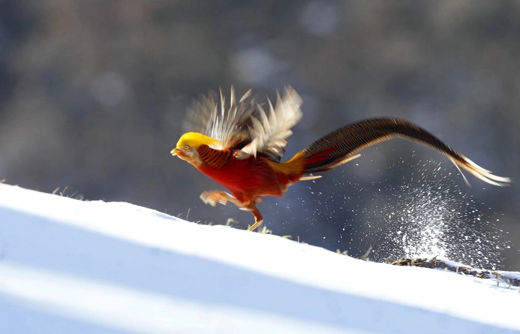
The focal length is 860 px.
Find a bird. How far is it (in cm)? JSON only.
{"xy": [262, 146], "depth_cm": 240.0}
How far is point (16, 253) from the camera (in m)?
1.599
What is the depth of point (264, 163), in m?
2.418
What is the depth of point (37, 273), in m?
1.564
